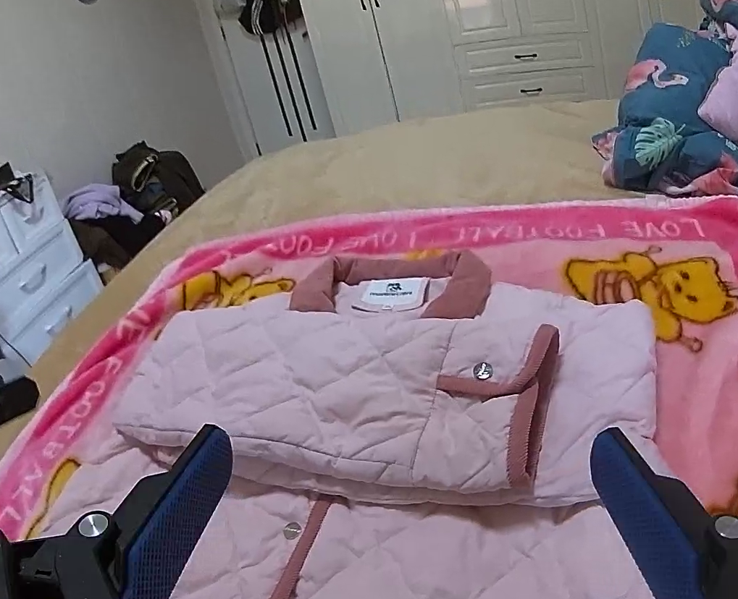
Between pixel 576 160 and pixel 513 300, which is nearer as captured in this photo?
pixel 513 300

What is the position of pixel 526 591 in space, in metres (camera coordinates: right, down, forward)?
(0.089, 0.172, 0.208)

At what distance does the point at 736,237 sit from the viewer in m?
0.468

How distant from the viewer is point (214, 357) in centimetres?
43.2

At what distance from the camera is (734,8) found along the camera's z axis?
571mm

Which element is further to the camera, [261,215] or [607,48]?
[607,48]

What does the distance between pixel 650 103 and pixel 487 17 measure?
1813mm

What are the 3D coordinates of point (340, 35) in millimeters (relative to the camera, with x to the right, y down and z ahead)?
(-199, -1524, 2249)

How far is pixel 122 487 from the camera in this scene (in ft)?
1.180

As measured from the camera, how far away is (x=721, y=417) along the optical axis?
0.273m

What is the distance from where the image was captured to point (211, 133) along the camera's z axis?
3.014 m

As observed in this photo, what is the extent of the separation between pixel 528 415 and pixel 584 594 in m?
0.125

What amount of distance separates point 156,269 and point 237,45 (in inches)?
108.92

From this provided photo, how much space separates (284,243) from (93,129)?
6.485ft

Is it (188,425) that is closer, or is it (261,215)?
(188,425)

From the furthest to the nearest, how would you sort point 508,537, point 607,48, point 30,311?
point 607,48 → point 30,311 → point 508,537

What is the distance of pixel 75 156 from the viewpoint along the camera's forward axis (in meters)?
1.830

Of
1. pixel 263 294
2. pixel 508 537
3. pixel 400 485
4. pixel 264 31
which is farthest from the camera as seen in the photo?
pixel 264 31

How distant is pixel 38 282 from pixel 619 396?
1.760 meters

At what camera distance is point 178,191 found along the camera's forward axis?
209.4 centimetres

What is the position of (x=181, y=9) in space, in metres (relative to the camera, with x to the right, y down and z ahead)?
(-1.432, -2.114, 2.546)

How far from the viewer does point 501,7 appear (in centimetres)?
198.2

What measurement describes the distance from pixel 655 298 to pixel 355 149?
44.93 inches
